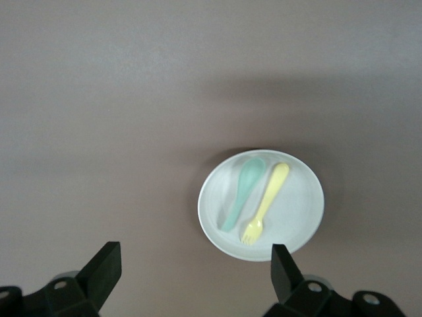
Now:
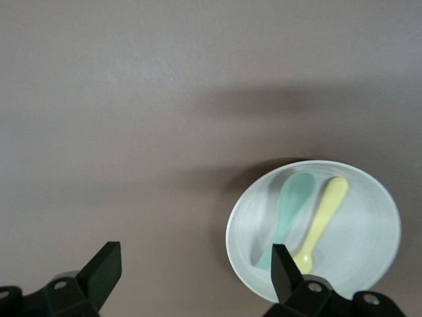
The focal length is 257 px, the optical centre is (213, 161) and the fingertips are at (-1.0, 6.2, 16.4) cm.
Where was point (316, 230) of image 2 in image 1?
[266, 202]
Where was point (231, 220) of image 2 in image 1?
[202, 193]
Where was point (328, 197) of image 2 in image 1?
[275, 177]
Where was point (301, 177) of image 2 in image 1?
[254, 162]
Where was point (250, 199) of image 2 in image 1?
[217, 177]
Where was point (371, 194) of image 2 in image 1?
[305, 176]
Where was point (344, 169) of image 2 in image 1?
[286, 157]
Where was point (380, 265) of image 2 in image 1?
[311, 229]
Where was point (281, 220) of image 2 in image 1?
[239, 194]
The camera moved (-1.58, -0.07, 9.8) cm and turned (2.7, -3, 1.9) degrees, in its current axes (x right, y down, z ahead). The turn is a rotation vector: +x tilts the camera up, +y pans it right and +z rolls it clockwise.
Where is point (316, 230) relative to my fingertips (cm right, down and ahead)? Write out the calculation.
Match in image 1: (266, 202)
Lens distortion: small
Without the rotation = (266, 202) rotated by (-2.7, 3, -1.9) degrees = (282, 213)
Shift in x = 282 − 316 = -34 px
Pixels from centre = 282 − 213 = 69 px
Depth = (focal length × move right − pixels from centre × move ahead) / shift = (257 × (-1.58) − 69 × 9.8) / (-34) = (-406.06 − 676.2) / (-34) = -1082.26 / (-34) = 31.8 cm
Right of the camera ≈ 13.0 cm
Down from the camera ≈ 8.6 cm
From the fingertips = (right, down, depth) − fingertips = (13.0, 8.6, 31.8) − (-1.0, 6.2, 16.4) = (14.0, 2.4, 15.4) cm
Is that point where the fingertips would close? no
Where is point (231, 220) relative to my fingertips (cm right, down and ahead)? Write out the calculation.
Match in image 1: (202, 193)
Lens distortion: small, but there's too little parallax to triangulate reliably
Depth ≈ 29.9 cm
Right of the camera = (x − centre x) × depth / focal length = (231 − 213) × 29.9 / 257 = 2.1 cm
Down from the camera = (y − centre y) × depth / focal length = (220 − 161) × 29.9 / 257 = 6.9 cm
From the fingertips = (right, down, depth) − fingertips = (2.1, 6.9, 29.9) − (-1.0, 6.2, 16.4) = (3.1, 0.7, 13.5) cm
Is that point where the fingertips would close? no
